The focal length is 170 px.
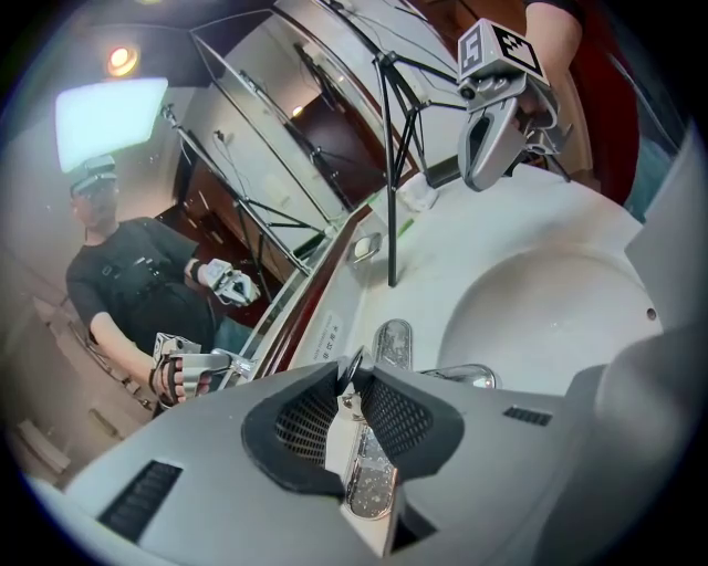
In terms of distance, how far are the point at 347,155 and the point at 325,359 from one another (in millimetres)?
800

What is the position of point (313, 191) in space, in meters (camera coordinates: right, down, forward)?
(-0.184, -0.437, 0.743)

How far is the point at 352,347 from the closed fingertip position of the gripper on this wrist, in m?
0.191

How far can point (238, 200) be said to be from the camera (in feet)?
1.624

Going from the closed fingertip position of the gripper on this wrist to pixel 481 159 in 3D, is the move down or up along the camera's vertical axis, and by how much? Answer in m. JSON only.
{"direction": "up", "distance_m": 0.170}

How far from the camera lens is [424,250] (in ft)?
1.227

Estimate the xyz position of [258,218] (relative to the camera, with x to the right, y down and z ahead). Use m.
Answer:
(-0.313, -0.213, 0.499)

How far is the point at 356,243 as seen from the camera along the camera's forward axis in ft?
1.329

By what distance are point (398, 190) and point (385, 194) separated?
6.4 cm

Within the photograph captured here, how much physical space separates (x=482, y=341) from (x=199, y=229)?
6.490 ft

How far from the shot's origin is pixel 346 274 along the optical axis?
361 millimetres

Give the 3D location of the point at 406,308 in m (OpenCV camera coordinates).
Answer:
(0.097, 0.048, 0.284)

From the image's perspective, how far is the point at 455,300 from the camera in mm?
236

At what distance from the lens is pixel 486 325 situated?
18.9 cm

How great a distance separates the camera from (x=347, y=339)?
300 mm

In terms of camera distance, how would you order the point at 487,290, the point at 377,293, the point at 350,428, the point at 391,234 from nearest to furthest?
the point at 350,428, the point at 487,290, the point at 391,234, the point at 377,293

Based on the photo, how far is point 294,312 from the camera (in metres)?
0.233

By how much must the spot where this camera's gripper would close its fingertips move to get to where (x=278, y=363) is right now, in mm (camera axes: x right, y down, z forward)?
(-97, 46, 71)

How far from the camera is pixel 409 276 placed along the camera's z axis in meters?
0.340

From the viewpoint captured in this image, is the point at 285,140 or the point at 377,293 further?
the point at 285,140

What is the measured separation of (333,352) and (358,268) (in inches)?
8.42

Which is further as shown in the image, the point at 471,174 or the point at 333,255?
the point at 333,255

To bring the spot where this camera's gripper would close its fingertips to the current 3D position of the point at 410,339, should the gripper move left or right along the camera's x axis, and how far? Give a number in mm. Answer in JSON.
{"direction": "right", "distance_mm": 81}

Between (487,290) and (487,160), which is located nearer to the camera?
(487,160)

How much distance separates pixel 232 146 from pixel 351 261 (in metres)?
0.937

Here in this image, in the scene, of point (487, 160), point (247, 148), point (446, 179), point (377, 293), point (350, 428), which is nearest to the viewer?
point (487, 160)
